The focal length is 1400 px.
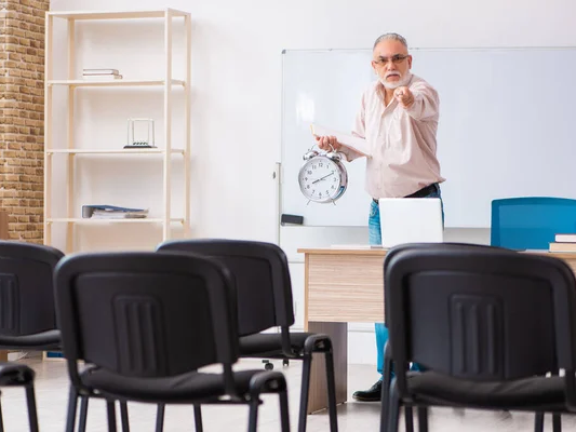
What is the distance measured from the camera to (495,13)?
9.29m

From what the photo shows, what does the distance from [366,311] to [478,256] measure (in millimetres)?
3034

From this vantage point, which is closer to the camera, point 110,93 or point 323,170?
point 323,170

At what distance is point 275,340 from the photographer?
4746mm

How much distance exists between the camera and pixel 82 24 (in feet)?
33.5

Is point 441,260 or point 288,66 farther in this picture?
point 288,66

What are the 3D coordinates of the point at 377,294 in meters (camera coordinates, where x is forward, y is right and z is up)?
(6.12, 0.39, -0.34)

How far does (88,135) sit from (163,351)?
704 cm

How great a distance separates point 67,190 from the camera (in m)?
10.1

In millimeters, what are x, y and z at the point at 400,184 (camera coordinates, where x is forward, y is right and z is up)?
(6863, 553, 157)

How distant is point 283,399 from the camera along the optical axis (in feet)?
11.8

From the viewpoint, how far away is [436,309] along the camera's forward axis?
10.8 feet

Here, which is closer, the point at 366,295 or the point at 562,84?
the point at 366,295

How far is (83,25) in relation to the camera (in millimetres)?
10198

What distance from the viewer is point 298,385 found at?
25.8 feet

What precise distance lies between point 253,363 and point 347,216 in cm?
117

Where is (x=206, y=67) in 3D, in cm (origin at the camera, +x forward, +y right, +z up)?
(987, -57, 105)

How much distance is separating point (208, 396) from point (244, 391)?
0.30ft

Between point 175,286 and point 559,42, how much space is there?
6.38 meters

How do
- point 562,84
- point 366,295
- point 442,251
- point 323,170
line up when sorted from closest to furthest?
point 442,251 < point 366,295 < point 323,170 < point 562,84

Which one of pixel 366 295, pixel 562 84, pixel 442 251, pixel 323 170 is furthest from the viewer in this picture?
pixel 562 84

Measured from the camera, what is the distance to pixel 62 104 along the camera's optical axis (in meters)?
10.2

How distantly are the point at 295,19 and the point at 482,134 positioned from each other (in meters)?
1.56
